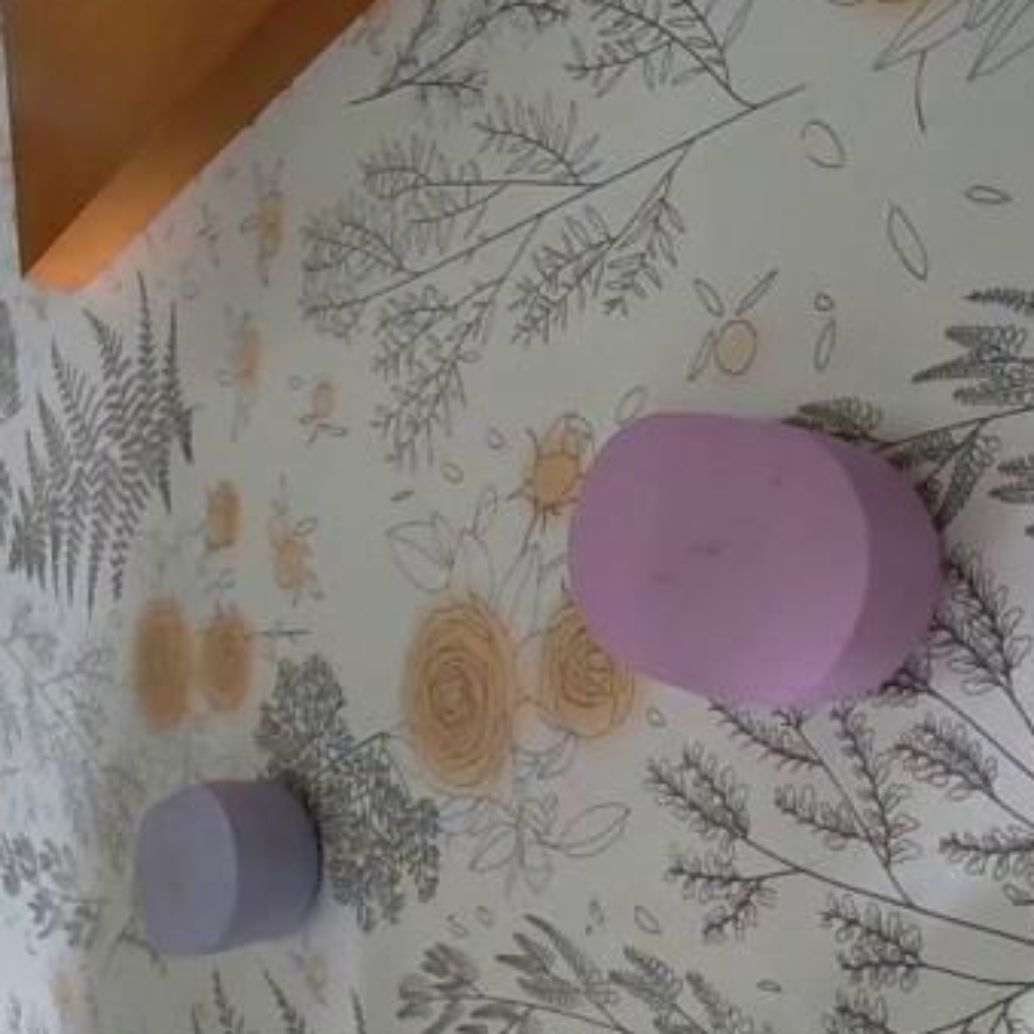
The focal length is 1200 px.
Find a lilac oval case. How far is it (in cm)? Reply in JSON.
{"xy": [754, 562], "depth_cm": 16.6}
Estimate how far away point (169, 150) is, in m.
0.322
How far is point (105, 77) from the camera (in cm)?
33.3
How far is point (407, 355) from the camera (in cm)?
26.6
